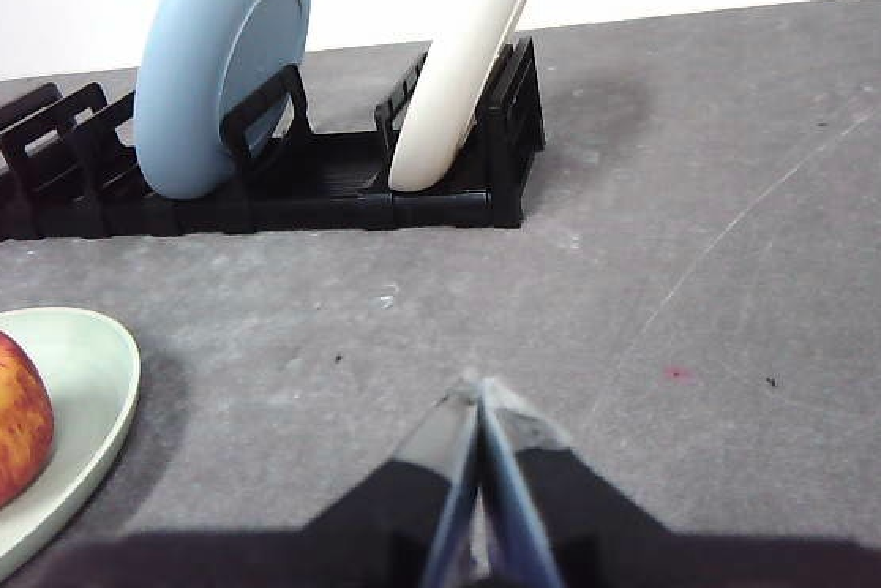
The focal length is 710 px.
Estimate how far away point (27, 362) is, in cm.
29.5
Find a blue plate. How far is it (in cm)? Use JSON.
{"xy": [236, 7], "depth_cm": 39.3}
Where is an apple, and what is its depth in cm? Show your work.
Location: (11, 421)
Edges: (8, 337), (8, 500)
Size in the image = 500 - 337 = 163 px
Actual size: about 6.5 cm
Distance from the camera = focal length * actual size / size in the image = 710 * 6.5 / 163 = 28.3 cm
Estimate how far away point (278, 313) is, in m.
0.39
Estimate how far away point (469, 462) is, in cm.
10.8
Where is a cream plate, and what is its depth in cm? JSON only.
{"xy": [84, 354], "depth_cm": 36.3}
